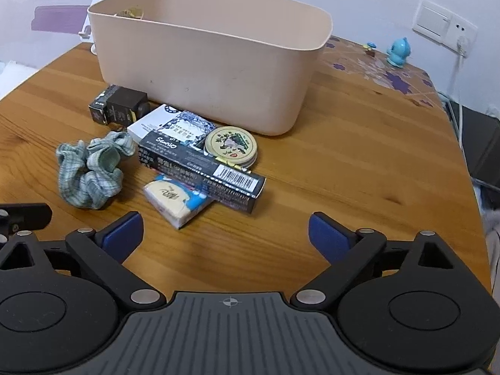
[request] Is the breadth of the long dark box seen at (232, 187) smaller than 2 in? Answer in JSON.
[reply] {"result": true}
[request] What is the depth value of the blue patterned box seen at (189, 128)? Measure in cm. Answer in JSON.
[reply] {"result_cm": 29.3}
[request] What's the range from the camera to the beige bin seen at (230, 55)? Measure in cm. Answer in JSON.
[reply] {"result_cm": 25.2}
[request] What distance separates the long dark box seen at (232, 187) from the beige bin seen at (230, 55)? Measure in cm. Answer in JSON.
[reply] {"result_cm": 12.3}
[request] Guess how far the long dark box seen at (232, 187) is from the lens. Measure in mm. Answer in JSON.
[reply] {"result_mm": 216}
